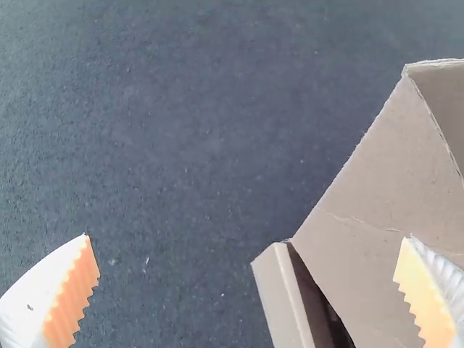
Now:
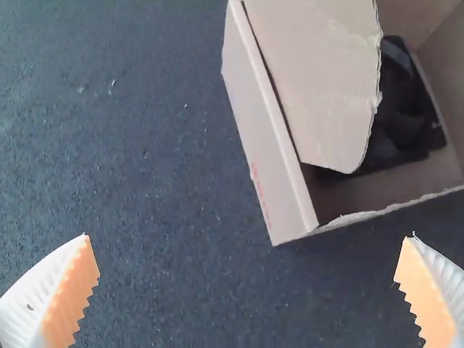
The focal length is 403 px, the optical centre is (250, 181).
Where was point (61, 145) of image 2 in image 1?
[95, 321]
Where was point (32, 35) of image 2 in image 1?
[51, 178]
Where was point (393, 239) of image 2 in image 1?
out of view
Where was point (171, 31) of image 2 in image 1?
[208, 207]
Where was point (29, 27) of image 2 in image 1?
[47, 167]
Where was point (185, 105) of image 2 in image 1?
[223, 297]
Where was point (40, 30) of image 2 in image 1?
[61, 175]
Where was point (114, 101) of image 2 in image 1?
[149, 285]
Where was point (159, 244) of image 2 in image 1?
out of view
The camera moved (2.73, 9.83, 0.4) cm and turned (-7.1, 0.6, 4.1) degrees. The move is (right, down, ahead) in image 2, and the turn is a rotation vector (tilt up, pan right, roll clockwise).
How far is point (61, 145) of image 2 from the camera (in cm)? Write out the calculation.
Same point in image 1: (95, 321)
Lens distortion: too large to triangulate
Depth by eye ≈ 24.8 cm
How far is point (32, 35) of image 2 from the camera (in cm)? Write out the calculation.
Same point in image 1: (51, 178)
Lens distortion: too large to triangulate
Depth by eye ≈ 26.6 cm
